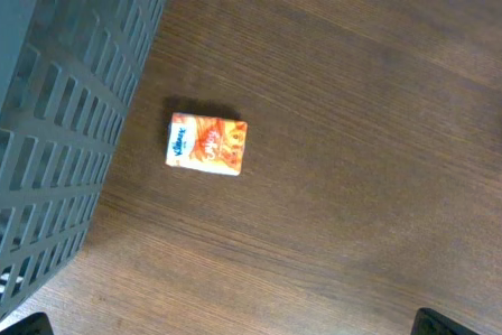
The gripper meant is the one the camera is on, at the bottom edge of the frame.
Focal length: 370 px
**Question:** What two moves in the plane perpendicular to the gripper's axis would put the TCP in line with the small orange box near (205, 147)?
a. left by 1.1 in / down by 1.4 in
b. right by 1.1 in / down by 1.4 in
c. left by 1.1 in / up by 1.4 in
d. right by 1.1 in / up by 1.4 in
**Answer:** a.

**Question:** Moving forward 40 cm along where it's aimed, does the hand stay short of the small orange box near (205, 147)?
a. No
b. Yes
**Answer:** a.

